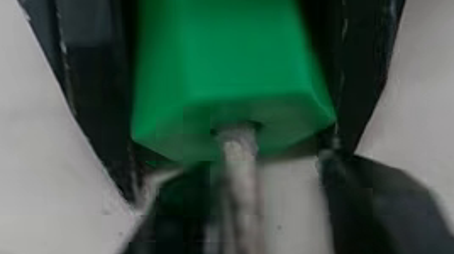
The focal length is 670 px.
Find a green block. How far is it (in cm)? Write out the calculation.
Position in the image: (224, 43)
Opposite edges: (134, 47), (306, 24)
Size in the image = sqrt((306 - 134)^2 + (47 - 24)^2) = 174 px
True size: about 2.5 cm
Distance from the camera = focal length * true size / size in the image = 670 * 2.5 / 174 = 9.6 cm
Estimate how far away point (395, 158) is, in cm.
11.1
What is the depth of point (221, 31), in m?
0.091
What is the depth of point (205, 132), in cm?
9.6
